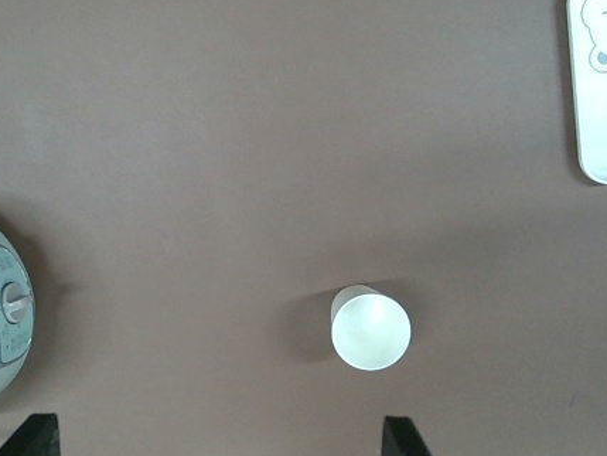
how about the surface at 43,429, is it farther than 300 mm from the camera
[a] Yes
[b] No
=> [b] No
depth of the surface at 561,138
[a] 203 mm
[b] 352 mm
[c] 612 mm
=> [c] 612 mm
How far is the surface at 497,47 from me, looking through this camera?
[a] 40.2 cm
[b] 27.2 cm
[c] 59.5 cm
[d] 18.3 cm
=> [c] 59.5 cm
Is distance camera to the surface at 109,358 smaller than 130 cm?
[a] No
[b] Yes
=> [b] Yes
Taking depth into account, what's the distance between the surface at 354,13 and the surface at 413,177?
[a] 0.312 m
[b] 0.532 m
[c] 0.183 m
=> [c] 0.183 m
